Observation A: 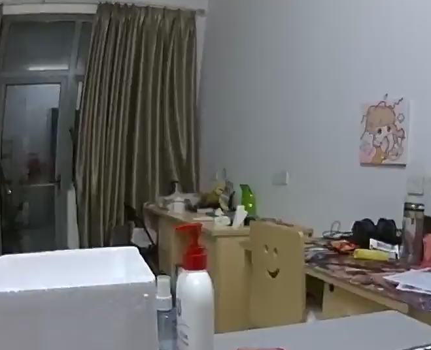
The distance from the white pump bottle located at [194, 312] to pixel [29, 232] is 3.7 m.
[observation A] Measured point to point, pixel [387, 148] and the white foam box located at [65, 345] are 1.6 m apart.
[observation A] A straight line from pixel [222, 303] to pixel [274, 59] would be 1.7 m long.
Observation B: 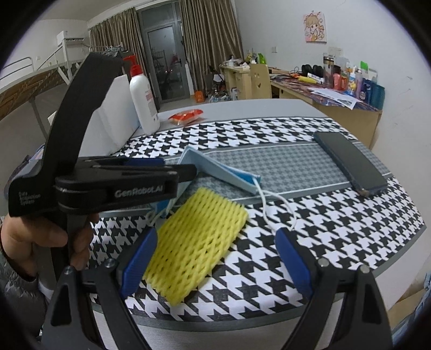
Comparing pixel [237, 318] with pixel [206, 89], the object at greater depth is pixel [206, 89].
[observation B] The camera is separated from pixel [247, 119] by 0.4 m.
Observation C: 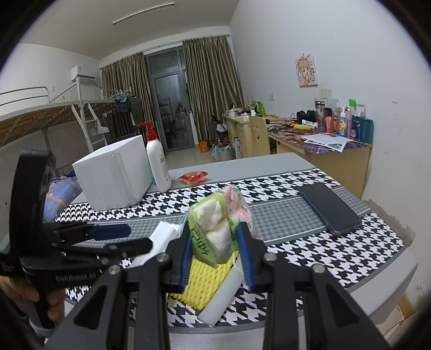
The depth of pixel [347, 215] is 0.2 m.
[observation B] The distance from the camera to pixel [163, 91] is 3.3 m.
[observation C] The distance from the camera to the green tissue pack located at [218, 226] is 0.1 m.
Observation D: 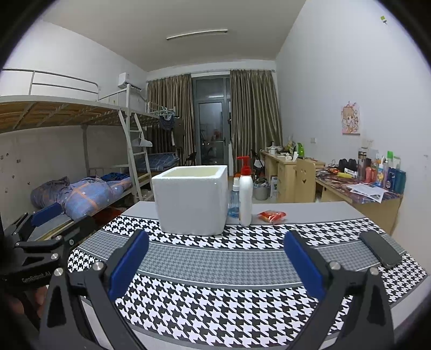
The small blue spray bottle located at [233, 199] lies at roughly 0.5 m from the camera.
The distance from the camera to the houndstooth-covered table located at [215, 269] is 0.3 m.
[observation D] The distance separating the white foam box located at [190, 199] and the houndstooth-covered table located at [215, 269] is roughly 0.2 m.
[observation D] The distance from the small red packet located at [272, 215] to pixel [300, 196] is 1.0 m.
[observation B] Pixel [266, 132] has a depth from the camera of 0.3 m.
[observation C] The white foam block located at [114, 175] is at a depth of 0.3 m.
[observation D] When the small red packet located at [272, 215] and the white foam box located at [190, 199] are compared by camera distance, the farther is the small red packet.
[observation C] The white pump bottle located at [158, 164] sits 0.4 m from the camera.
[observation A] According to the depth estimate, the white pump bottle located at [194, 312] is 0.4 m from the camera.
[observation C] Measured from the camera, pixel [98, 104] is 2.0 m away.
